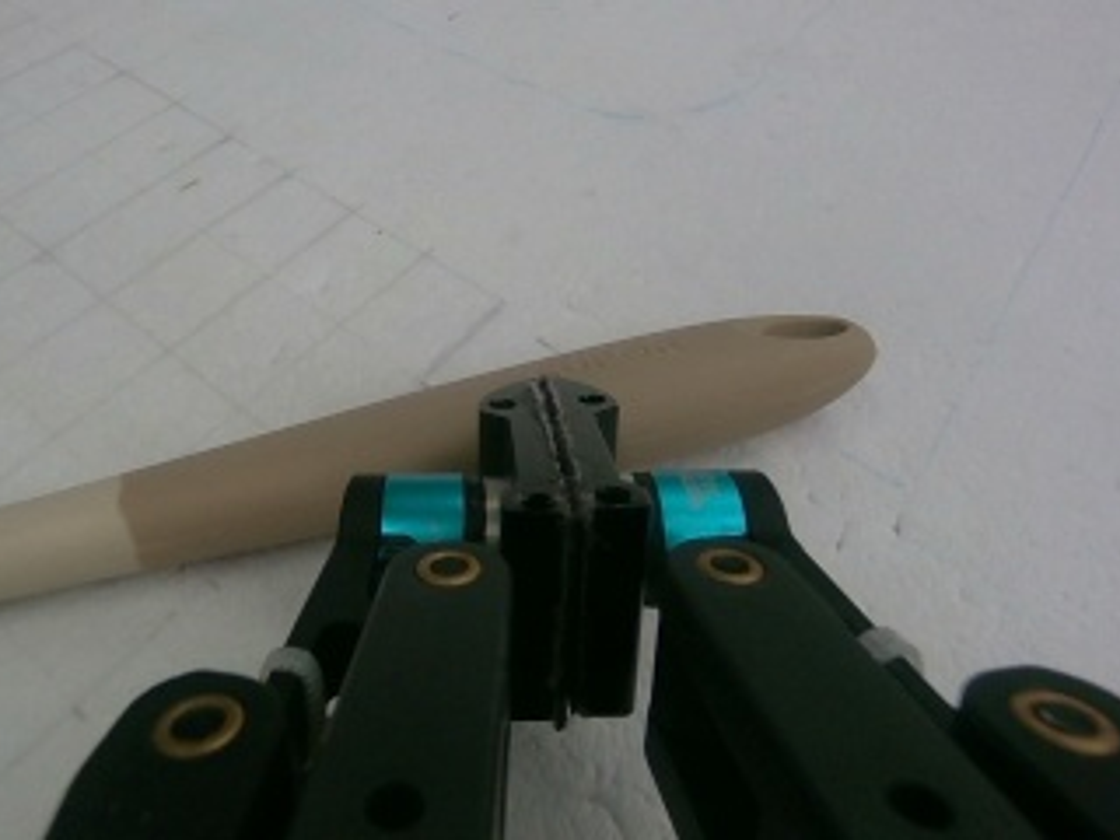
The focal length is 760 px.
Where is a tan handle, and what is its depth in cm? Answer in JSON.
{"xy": [712, 383], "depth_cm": 10.0}
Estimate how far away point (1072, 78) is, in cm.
18.8
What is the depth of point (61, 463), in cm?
12.4
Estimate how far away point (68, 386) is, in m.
0.132
